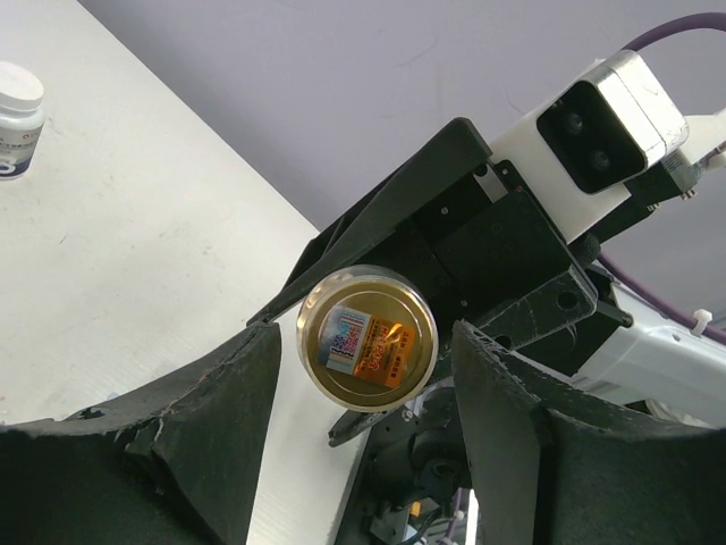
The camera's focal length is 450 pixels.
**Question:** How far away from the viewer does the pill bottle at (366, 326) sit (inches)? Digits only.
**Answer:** 5.1

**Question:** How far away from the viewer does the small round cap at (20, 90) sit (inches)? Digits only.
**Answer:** 13.0

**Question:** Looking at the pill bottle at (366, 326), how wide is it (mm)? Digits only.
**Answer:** 40

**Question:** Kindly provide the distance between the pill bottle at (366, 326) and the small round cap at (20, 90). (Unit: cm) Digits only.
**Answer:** 36.1

